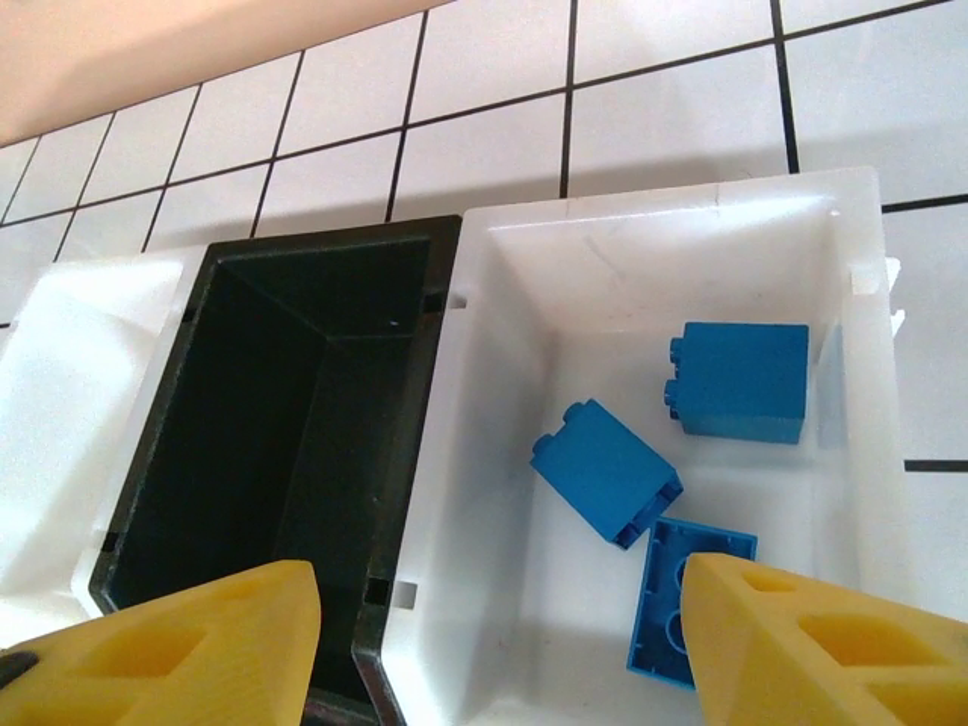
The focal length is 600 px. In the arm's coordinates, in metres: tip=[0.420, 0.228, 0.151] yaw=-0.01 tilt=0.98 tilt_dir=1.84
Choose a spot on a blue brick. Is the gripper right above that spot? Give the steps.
Blue brick: pixel (737, 386)
Spot straight below the gripper: (630, 627)
Gap right in the picture ≈ 0.044 m
Gap up in the picture ≈ 0.070 m
Picture right, in the arm's axes = (cos(yaw), sin(yaw)) = (cos(-0.01), sin(-0.01)) = (1.000, -0.010)
Picture up, in the arm's axes = (-sin(yaw), cos(yaw)) = (0.010, 1.000)
Move = gap right · picture right + gap up · picture up = 0.044 · (1.000, -0.010) + 0.070 · (0.010, 1.000) = (0.045, 0.070) m
Target = tip + move = (0.420, 0.228) + (0.045, 0.070) = (0.465, 0.298) m
Length of the move = √(0.045² + 0.070²) = 0.083 m
Lined up (within 0.02 m)? 0.083 ≥ 0.02, so no
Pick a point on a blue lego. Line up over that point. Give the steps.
Blue lego: pixel (607, 472)
Spot straight below the gripper: (630, 627)
Gap right in the picture ≈ 0.000 m
Gap up in the picture ≈ 0.047 m
Picture right, in the arm's axes = (cos(yaw), sin(yaw)) = (cos(-0.01), sin(-0.01)) = (1.000, -0.010)
Picture up, in the arm's axes = (-sin(yaw), cos(yaw)) = (0.010, 1.000)
Move = gap right · picture right + gap up · picture up = 0.000 · (1.000, -0.010) + 0.047 · (0.010, 1.000) = (0.000, 0.047) m
Target = tip + move = (0.420, 0.228) + (0.000, 0.047) = (0.420, 0.275) m
Length of the move = √(0.000² + 0.047²) = 0.047 m
Lined up already (within 0.02 m)? 0.047 ≥ 0.02, so no
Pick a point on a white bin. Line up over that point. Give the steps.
White bin: pixel (508, 628)
Spot straight below the gripper: (630, 627)
Gap right in the picture ≈ -0.046 m
Gap up in the picture ≈ 0.003 m
Picture right, in the arm's axes = (cos(yaw), sin(yaw)) = (cos(-0.01), sin(-0.01)) = (1.000, -0.010)
Picture up, in the arm's axes = (-sin(yaw), cos(yaw)) = (0.010, 1.000)
Move = gap right · picture right + gap up · picture up = -0.046 · (1.000, -0.010) + 0.003 · (0.010, 1.000) = (-0.046, 0.003) m
Target = tip + move = (0.420, 0.228) + (-0.046, 0.003) = (0.374, 0.231) m
Length of the move = √((-0.046)² + 0.003²) = 0.046 m
Lined up already (within 0.02 m)? 0.046 ≥ 0.02, so no
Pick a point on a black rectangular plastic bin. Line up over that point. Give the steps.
Black rectangular plastic bin: pixel (280, 442)
Spot straight below the gripper: (630, 627)
Gap right in the picture ≈ -0.153 m
Gap up in the picture ≈ 0.084 m
Picture right, in the arm's axes = (cos(yaw), sin(yaw)) = (cos(-0.01), sin(-0.01)) = (1.000, -0.010)
Picture up, in the arm's axes = (-sin(yaw), cos(yaw)) = (0.010, 1.000)
Move = gap right · picture right + gap up · picture up = -0.153 · (1.000, -0.010) + 0.084 · (0.010, 1.000) = (-0.152, 0.086) m
Target = tip + move = (0.420, 0.228) + (-0.152, 0.086) = (0.268, 0.314) m
Length of the move = √((-0.152)² + 0.086²) = 0.175 m
Lined up already (within 0.02 m)? 0.175 ≥ 0.02, so no
